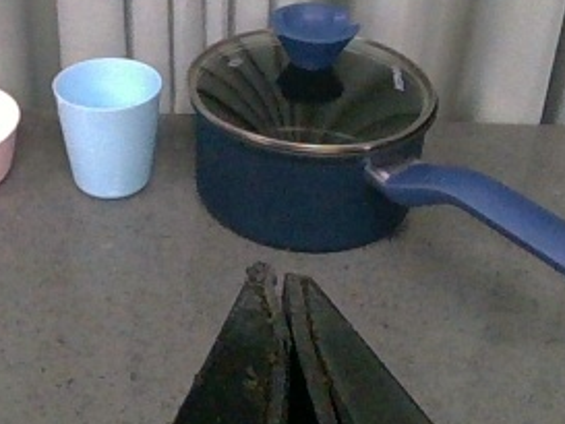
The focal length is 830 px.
- Does pixel (164, 183) or pixel (499, 369) sit farther from the camera?
= pixel (164, 183)
- Ranking pixel (108, 114) and pixel (34, 149) by distance from the camera, which comes out farther?
= pixel (34, 149)
- Relative to the camera, is pixel (251, 251) farther off than pixel (303, 348)? Answer yes or no.
= yes
- How far from the camera would you say pixel (170, 300) is? In centimeters, please. A rough figure will do. Just the number.
= 51
- Say how far pixel (303, 348) is from pixel (164, 183). In centimeters, please. A rough figure will do. Just the number.
= 54
